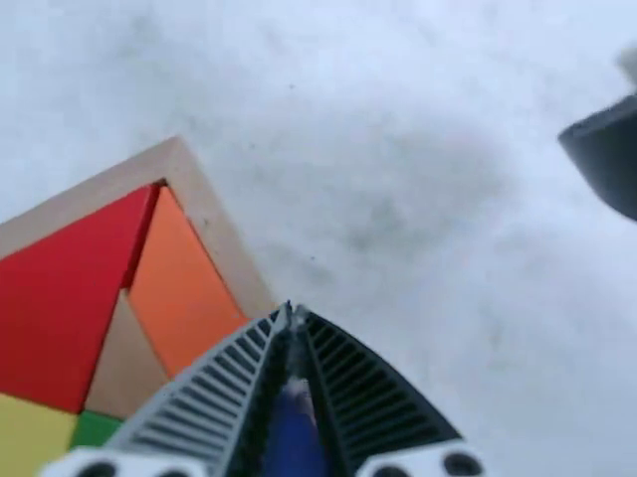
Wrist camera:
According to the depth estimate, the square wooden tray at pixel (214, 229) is 0.126 m from the camera.
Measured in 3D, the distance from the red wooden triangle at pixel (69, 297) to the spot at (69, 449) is 0.039 m.
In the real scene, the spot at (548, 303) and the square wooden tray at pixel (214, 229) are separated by 0.096 m, point to point.
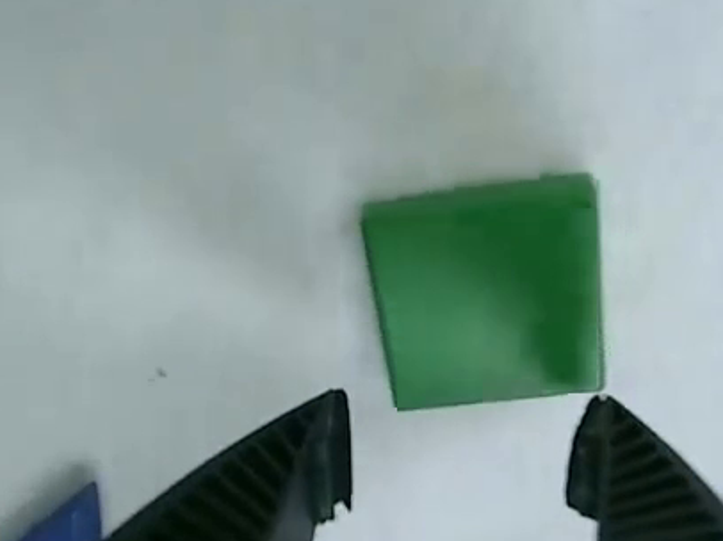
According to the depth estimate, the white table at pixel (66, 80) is 0.129 m from the camera.
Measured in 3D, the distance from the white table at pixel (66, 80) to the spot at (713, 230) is 0.111 m.
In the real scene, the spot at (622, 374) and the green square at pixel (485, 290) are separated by 0.037 m, point to point.
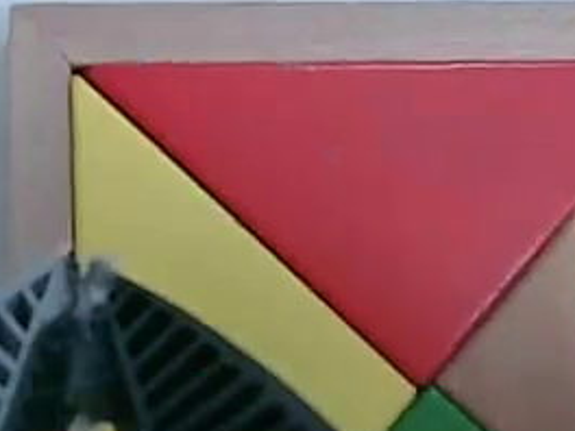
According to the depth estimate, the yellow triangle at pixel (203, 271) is 0.138 m from the camera.
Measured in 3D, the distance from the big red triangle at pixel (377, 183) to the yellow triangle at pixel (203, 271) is 0.028 m.
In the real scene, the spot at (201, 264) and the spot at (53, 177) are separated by 0.024 m, point to point.
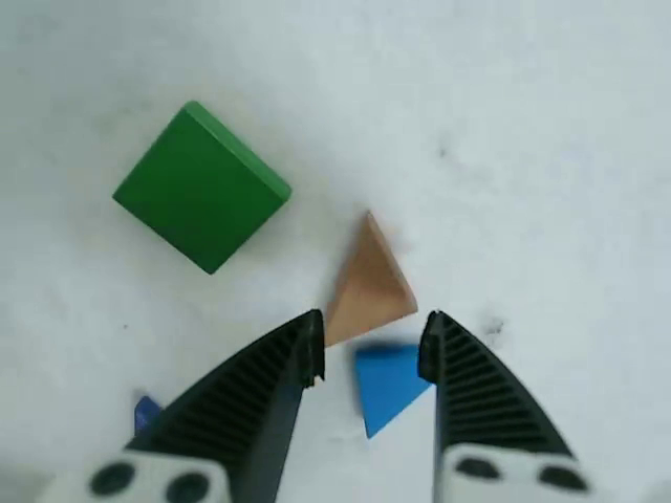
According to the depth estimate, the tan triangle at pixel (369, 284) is 0.145 m from the camera.
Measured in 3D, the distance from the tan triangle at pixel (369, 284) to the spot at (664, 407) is 0.115 m.
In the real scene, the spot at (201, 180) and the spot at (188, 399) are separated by 0.057 m, point to point.
